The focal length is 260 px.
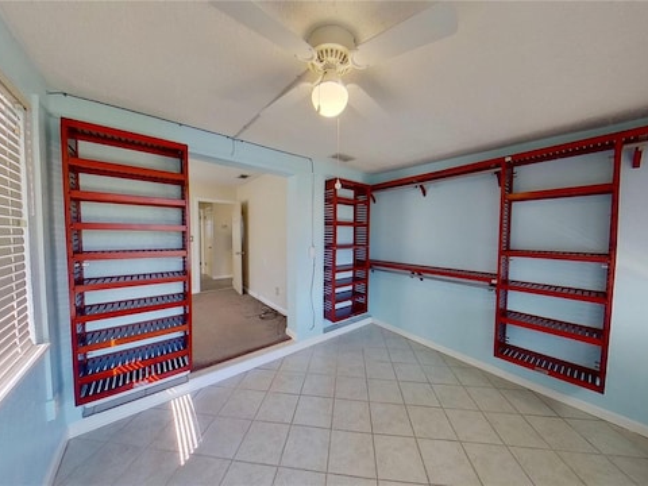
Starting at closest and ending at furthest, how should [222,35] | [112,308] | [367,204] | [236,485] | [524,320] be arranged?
[222,35] → [236,485] → [112,308] → [524,320] → [367,204]

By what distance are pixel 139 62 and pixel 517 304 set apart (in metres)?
3.24

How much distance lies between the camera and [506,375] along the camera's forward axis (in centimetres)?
242

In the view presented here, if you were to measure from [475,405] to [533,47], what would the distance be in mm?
2370

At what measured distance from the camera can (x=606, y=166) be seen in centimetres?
188

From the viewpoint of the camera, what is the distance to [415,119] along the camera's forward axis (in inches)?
73.4

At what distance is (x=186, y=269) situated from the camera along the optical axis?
2067 mm

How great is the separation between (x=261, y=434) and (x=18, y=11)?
2435 millimetres

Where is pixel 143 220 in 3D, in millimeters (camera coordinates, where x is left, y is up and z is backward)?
(1374, 170, -1979)

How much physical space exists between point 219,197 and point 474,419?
201 inches

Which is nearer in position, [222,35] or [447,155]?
[222,35]

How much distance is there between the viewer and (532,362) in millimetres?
2074

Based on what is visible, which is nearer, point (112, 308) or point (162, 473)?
point (162, 473)

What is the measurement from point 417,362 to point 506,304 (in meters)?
1.04

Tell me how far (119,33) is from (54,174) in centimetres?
107

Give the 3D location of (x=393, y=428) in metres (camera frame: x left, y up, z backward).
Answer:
(-0.49, -1.31, -1.82)

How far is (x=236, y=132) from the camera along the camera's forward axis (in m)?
2.21

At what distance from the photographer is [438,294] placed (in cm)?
298

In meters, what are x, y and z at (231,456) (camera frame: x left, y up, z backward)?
(0.57, -1.31, -1.59)

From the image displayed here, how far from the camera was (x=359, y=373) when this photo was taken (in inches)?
98.4

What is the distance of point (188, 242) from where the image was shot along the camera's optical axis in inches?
79.8

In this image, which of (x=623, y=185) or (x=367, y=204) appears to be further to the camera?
(x=367, y=204)

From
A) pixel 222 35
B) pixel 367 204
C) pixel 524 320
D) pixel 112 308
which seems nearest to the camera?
pixel 222 35
